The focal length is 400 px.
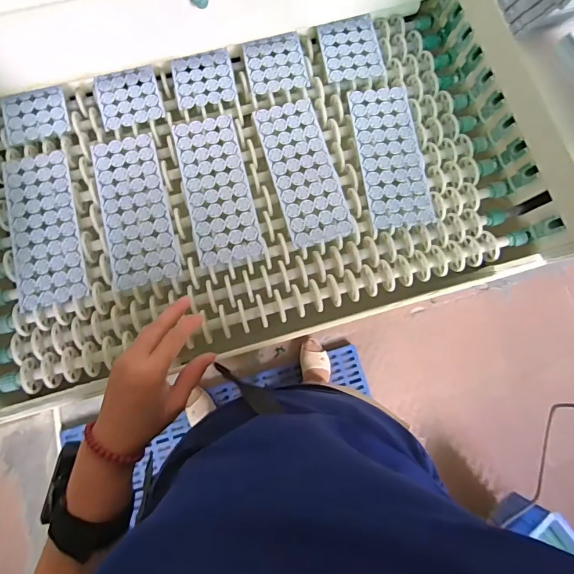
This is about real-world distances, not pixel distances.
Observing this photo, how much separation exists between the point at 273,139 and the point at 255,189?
0.240 ft

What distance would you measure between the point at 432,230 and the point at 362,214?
0.097 m

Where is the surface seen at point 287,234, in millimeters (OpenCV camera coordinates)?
(-1, -71, 512)

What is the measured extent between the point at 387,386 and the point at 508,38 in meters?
1.137

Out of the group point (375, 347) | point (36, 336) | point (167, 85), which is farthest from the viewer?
point (375, 347)

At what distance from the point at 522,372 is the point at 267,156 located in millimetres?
1406

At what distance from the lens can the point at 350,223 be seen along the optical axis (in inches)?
20.04

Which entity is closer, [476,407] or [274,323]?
[274,323]

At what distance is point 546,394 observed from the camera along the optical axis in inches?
59.22

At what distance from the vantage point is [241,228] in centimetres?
49.9

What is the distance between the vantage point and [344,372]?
1404 millimetres

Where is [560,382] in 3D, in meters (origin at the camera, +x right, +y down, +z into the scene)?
(0.960, 0.324, 1.503)

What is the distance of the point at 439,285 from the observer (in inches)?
21.30

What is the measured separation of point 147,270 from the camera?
0.484 metres

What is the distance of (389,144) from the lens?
20.76 inches

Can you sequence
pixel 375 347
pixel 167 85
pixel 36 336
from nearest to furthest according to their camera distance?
1. pixel 36 336
2. pixel 167 85
3. pixel 375 347

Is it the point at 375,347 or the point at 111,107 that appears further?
the point at 375,347

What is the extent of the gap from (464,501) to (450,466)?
0.371 feet

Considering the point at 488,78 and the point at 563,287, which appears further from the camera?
the point at 563,287

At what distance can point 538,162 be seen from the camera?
1.607 feet

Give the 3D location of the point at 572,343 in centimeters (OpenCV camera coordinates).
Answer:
(101.1, 18.6, 150.0)

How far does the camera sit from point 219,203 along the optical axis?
50.0 cm

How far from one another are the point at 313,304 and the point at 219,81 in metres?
0.336
